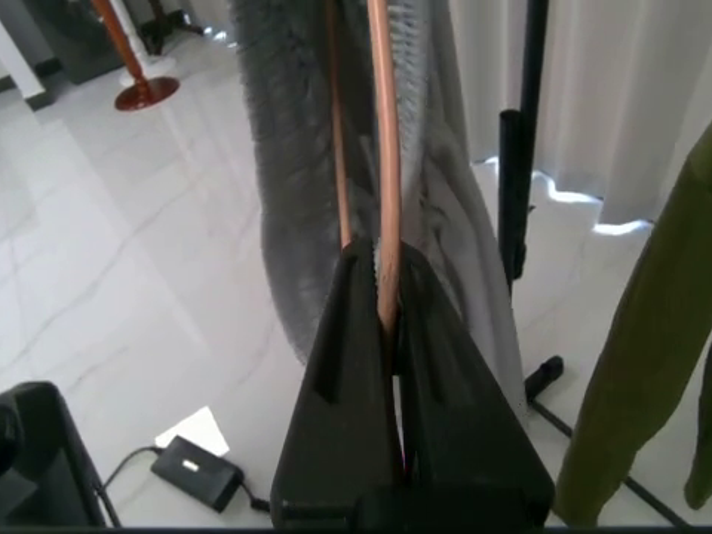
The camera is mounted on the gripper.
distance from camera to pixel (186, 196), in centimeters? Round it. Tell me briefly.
The distance between the lens and pixel (186, 196) is 197cm.
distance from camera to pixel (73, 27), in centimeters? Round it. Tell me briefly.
The distance between the lens and pixel (73, 27) is 302cm.
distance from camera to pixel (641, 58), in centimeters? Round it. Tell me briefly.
The distance between the lens and pixel (641, 58) is 112cm.
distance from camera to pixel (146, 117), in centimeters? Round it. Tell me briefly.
The distance between the lens and pixel (146, 117) is 259cm.
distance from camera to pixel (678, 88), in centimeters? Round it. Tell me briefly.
The distance between the lens and pixel (678, 88) is 111cm.
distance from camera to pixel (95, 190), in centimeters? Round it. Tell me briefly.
The distance between the lens and pixel (95, 190) is 214cm.
